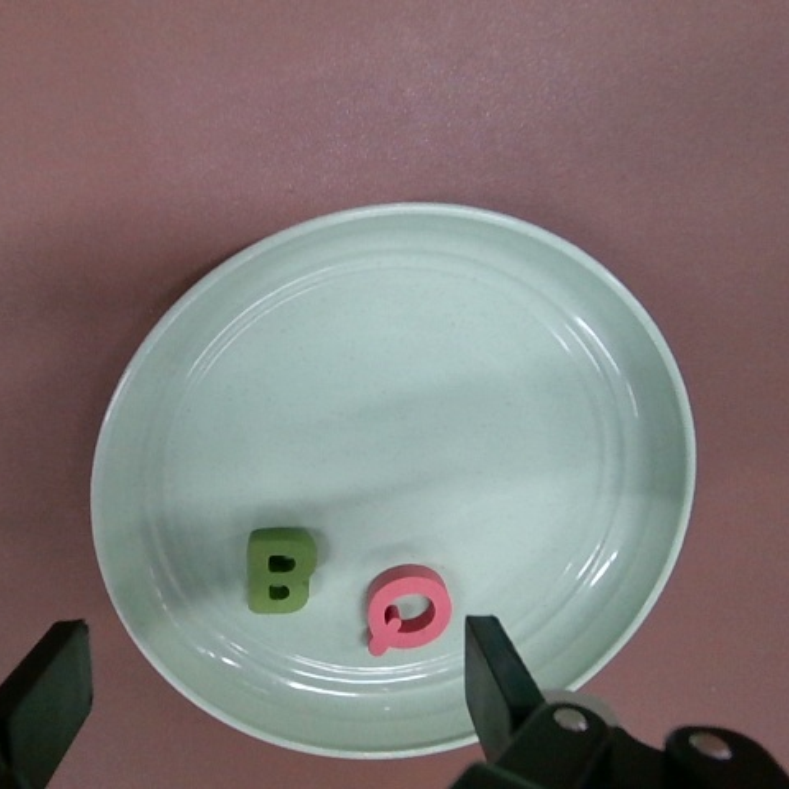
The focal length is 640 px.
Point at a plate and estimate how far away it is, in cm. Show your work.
Pixel: (423, 385)
Edges: (122, 619), (661, 337)
Size in pixels = √((661 - 122)² + (619 - 337)²) = 608 px
Physical size ≈ 19.4 cm
Depth = focal length · physical size / size in pixels = 640 · 19.4 / 608 = 20.4 cm
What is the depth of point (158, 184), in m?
0.198
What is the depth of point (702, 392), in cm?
23.0
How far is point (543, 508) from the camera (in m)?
0.235
